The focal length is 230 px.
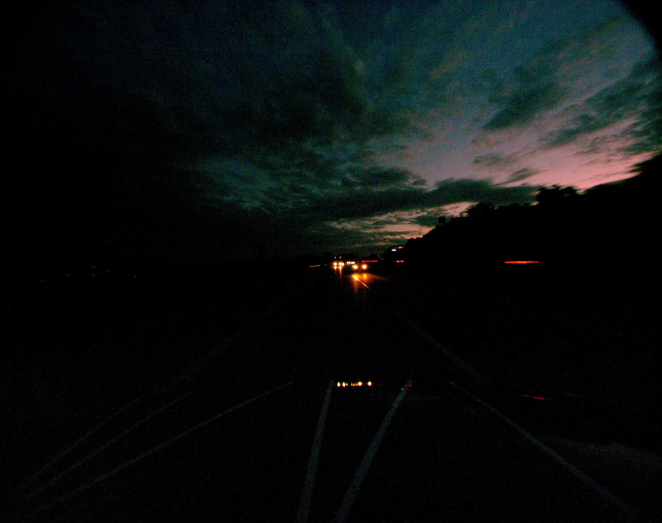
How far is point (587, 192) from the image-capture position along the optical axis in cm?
4174

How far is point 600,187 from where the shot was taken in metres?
40.2

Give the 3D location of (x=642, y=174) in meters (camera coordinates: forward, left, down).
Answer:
(26.23, -35.00, -10.07)

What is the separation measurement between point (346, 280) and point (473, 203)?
58494 mm

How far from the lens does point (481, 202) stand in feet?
203

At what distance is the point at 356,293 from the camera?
11.9m

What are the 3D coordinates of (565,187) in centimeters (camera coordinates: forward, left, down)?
(3886, -3891, -1287)

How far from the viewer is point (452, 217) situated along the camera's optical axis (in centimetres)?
7762

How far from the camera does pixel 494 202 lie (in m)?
59.3

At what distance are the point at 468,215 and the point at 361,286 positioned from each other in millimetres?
59118

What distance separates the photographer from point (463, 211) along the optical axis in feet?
212

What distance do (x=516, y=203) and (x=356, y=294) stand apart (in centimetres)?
6038

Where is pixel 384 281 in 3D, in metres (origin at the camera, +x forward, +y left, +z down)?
(17.72, -3.99, 1.31)

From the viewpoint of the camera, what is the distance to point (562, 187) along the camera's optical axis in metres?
40.4

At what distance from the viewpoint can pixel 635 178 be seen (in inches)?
1084
